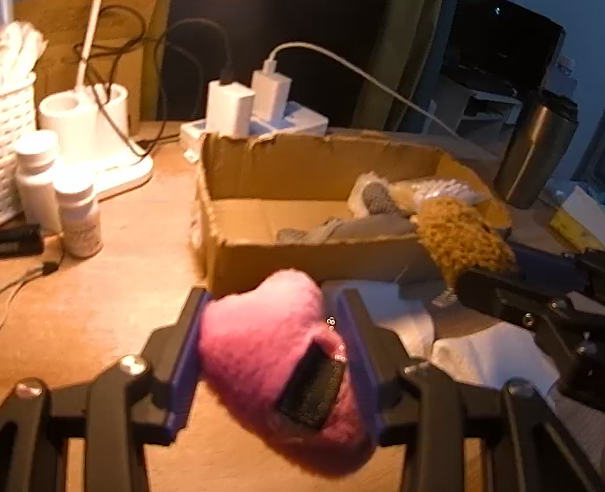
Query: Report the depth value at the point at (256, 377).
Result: About 3.7in.
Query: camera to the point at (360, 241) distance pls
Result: I'd say 8.6in.
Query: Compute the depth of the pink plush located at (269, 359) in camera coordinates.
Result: It's about 3.8in away.
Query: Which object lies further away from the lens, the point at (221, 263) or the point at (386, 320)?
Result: It's the point at (386, 320).
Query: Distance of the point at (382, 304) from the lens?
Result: Somewhere near 10.6in.
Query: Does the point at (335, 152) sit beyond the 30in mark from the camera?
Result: no
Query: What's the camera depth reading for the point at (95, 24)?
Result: Its depth is about 9.2in.
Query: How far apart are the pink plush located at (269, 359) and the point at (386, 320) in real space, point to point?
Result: Roughly 7.1in.
